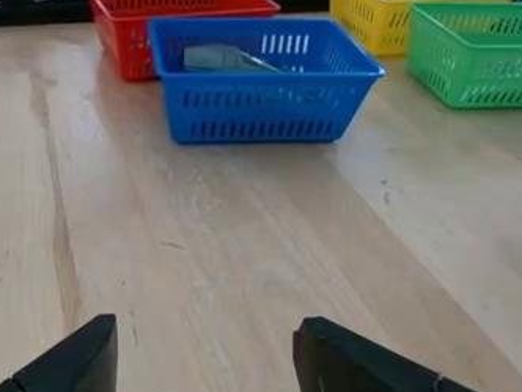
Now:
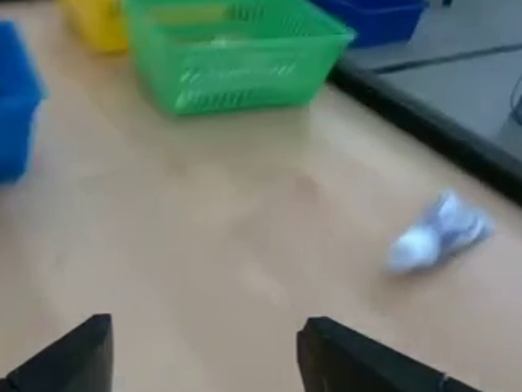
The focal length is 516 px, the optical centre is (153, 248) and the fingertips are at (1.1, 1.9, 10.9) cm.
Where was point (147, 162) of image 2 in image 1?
[437, 143]
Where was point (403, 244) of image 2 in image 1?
out of view
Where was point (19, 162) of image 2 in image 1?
[343, 127]
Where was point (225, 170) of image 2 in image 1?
[510, 156]
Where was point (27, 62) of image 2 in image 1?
[356, 47]
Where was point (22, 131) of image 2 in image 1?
[358, 99]
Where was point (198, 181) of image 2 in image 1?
[490, 162]
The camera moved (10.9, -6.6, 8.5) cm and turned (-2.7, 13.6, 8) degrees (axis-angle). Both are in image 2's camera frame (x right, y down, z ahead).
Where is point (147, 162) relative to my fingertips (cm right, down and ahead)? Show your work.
Same point in image 1: (437, 143)
Lens distortion: small
Without the rotation = (437, 143) rotated by (2.7, -13.6, -8) degrees = (279, 100)
Parallax in x = 279 - 147 = 132 px
Pixels from centre = 279 - 153 = 126 px
Depth = (focal length * move right - pixels from centre * move ahead) / parallax = (516 * 10.9 - 126 * 8.5) / 132 = (5624.4 - 1071) / 132 = 4553.4 / 132 = 34.5 cm
Right of the camera = (x - centre x) * depth / focal length = (147 - 153) * 34.5 / 516 = -0.4 cm
Down from the camera = (y - centre y) * depth / focal length = (162 - 248) * 34.5 / 516 = -5.8 cm
Offset = (right, down, depth) - fingertips = (-0.4, -5.8, 34.5) - (1.1, 1.9, 10.9) = (-1.5, -7.7, 23.6) cm
If I closed now, would that point be between the fingertips? no
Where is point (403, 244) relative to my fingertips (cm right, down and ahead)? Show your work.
Same point in image 1: out of view, so can't triangulate
Estimated depth: about 27.5 cm
Right of the camera = (x - centre x) * depth / focal length = (403 - 153) * 27.5 / 516 = 13.3 cm
Down from the camera = (y - centre y) * depth / focal length = (244 - 248) * 27.5 / 516 = -0.2 cm
Offset = (right, down, depth) - fingertips = (13.3, -0.2, 27.5) - (1.1, 1.9, 10.9) = (12.2, -2.1, 16.6) cm
If I closed now, would that point be between the fingertips? no
